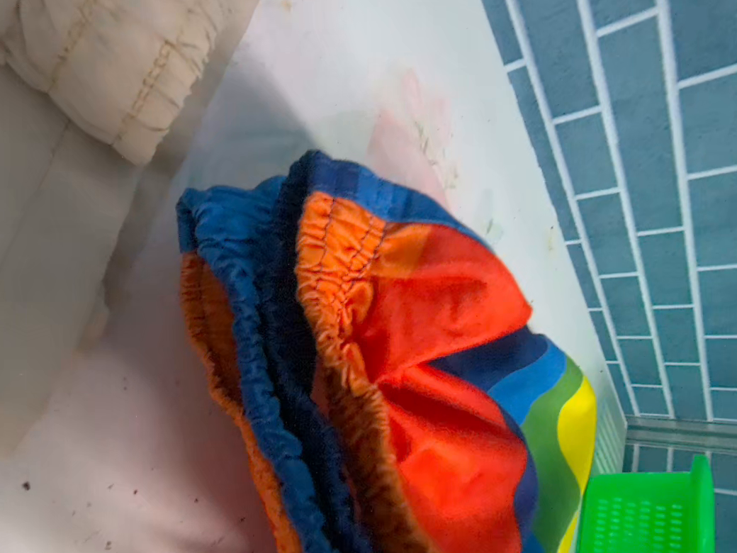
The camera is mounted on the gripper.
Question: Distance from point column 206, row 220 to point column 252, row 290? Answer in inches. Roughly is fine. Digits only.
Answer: 1

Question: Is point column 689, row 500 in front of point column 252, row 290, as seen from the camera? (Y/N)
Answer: N

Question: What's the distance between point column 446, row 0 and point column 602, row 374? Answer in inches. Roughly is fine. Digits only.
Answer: 21

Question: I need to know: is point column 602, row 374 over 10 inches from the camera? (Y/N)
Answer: Y

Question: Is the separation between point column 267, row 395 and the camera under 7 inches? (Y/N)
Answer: Y

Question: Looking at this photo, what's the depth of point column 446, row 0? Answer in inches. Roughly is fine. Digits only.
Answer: 14

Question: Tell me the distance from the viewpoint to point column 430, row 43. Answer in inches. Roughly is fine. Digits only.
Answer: 13

